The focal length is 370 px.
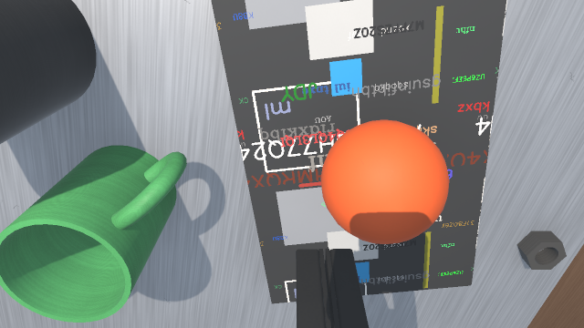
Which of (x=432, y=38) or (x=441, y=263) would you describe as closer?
(x=432, y=38)

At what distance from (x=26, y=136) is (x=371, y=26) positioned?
22.8 centimetres

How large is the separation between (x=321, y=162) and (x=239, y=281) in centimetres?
13.2

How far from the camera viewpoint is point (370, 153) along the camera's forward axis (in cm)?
17.5

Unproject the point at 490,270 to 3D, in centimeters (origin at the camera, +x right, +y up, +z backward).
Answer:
(15.9, -8.5, -29.9)

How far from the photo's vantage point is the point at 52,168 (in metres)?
0.256

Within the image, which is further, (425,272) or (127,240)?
(425,272)

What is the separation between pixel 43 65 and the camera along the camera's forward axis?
0.174 meters

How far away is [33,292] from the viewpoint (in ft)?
0.662

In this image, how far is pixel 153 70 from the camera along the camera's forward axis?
226 millimetres

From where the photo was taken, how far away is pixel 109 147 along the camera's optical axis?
0.246 metres

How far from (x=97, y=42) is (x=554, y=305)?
74.31 inches

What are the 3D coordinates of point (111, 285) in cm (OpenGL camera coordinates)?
(-10.7, -7.2, -22.1)

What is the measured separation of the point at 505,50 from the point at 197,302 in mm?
290

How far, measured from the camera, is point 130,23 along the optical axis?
8.44 inches

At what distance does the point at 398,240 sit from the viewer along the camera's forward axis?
0.614ft

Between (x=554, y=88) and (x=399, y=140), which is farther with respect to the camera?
(x=554, y=88)
